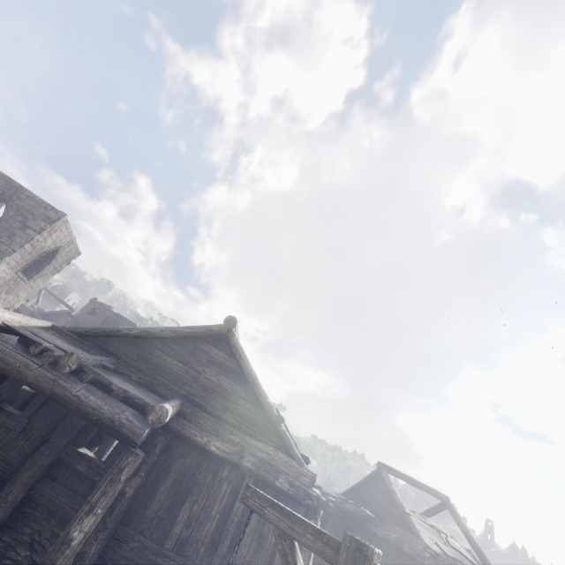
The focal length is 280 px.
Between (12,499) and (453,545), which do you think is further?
(453,545)

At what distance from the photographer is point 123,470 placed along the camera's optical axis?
17.9ft

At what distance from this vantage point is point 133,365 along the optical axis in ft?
27.8

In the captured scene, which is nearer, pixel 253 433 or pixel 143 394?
pixel 143 394

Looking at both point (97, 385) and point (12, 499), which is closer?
point (12, 499)

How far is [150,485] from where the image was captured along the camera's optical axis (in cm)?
716

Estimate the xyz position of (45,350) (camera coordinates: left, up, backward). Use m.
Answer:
(5.30, -1.51, -6.32)

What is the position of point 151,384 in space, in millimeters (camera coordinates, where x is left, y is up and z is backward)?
(3638, -2830, -7840)

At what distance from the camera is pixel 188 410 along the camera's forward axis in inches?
320

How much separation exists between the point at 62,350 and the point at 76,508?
12.0ft

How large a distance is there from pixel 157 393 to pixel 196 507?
3.04m

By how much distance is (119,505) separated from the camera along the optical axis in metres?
6.58

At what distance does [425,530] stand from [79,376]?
58.6 ft

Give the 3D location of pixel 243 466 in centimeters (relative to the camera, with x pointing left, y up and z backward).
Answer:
(108, -505, -775)

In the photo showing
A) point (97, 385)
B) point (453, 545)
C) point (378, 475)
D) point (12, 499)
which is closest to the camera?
point (12, 499)

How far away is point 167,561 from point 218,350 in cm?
499

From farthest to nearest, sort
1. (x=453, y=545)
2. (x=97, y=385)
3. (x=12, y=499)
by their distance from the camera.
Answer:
1. (x=453, y=545)
2. (x=97, y=385)
3. (x=12, y=499)

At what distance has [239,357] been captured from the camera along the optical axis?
898 centimetres

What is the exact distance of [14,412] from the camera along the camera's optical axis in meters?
7.11

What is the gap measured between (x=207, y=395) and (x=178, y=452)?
159 centimetres

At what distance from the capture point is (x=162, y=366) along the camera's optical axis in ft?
28.2

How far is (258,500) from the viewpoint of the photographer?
3178mm

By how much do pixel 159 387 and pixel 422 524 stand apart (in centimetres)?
1583
